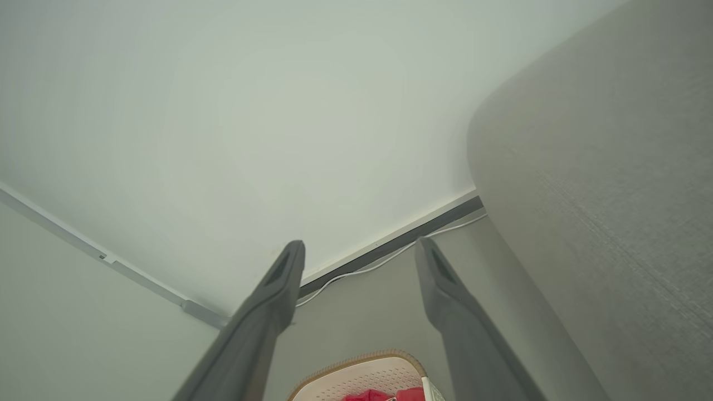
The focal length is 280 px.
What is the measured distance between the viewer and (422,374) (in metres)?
0.392

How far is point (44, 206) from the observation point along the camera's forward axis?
27.43 inches

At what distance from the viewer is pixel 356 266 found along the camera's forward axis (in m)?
0.869

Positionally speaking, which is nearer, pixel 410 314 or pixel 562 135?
pixel 562 135

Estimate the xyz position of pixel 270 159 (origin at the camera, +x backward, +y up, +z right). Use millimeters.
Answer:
(-649, 144, -197)

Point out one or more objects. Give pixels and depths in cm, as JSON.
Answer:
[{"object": "basket", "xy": [367, 373], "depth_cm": 49.3}]

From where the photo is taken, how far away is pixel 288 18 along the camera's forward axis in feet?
1.588

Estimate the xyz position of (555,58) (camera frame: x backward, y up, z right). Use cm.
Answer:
(-36.1, 21.9, 27.4)

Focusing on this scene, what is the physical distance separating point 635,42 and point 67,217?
1.185 meters

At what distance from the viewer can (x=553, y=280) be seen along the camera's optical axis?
301mm

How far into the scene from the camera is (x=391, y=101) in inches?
22.86

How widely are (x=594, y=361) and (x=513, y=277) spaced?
307 millimetres

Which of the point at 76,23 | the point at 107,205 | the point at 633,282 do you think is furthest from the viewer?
the point at 107,205

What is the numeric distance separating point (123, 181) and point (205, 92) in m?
0.334

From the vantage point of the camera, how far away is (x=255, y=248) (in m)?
0.825

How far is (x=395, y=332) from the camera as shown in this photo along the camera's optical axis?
0.652 m

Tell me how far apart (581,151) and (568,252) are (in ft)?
0.309

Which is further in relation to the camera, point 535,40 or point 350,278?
point 350,278
